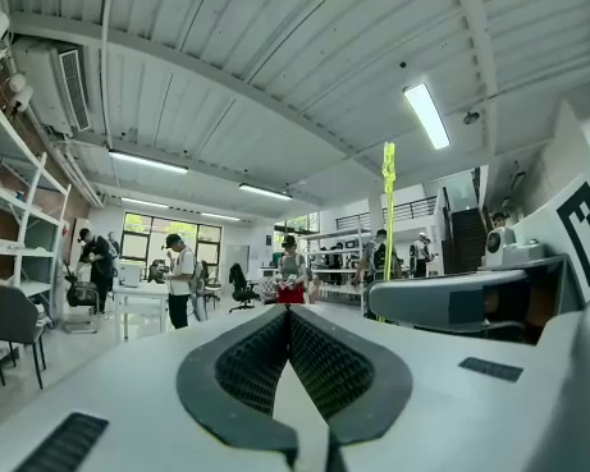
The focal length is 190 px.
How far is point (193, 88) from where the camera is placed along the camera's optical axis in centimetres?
162.9

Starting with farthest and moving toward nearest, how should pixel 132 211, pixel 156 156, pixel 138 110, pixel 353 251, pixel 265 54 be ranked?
pixel 132 211
pixel 353 251
pixel 156 156
pixel 138 110
pixel 265 54

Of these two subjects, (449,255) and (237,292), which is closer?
(237,292)

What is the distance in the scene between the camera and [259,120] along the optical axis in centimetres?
227.5

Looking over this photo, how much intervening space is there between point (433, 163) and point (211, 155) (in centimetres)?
436.4

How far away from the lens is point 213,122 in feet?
7.320

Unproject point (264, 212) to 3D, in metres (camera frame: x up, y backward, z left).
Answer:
(0.722, -5.993, 0.970)

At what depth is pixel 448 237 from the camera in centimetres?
594.5

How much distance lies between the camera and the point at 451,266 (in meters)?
5.453

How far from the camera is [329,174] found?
12.788ft

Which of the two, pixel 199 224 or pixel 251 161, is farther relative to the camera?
pixel 199 224

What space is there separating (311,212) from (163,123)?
438.4 centimetres

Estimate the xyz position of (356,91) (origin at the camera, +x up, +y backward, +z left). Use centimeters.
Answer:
(162.2, -178.6, -72.6)

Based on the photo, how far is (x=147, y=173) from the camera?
346.2 centimetres

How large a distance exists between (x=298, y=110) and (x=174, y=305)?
3.006 meters

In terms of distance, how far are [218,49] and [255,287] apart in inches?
182.72

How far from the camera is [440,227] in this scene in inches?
210.16

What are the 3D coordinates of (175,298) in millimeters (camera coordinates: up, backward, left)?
(-859, -2252, 1537)

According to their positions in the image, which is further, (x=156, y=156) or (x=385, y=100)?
(x=156, y=156)

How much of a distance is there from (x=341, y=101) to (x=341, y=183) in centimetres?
253.7

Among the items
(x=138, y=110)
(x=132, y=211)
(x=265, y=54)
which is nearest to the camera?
(x=265, y=54)

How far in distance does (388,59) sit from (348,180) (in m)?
2.956

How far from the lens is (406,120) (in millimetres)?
2218
